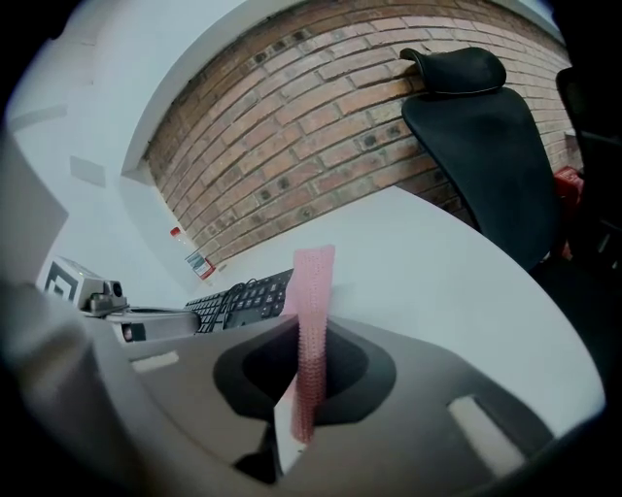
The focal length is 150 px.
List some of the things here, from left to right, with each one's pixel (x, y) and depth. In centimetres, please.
1. clear plastic bottle: [197, 262], 40.3 cm
2. black keyboard: [254, 301], 19.6 cm

